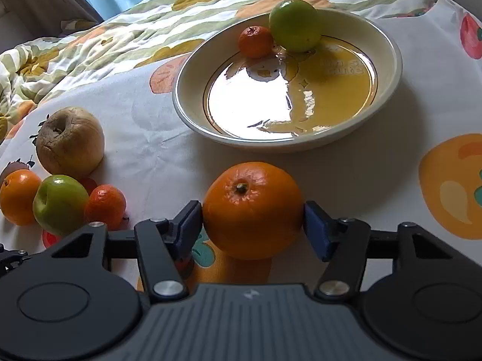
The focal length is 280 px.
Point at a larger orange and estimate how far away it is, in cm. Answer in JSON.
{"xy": [254, 205], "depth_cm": 12.2}
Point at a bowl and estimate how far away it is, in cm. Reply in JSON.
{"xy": [355, 55], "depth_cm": 25.3}
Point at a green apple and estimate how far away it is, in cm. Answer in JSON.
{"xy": [60, 200], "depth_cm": 18.0}
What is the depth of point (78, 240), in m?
0.077
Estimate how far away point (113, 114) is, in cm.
30.9
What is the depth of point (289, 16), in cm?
25.2
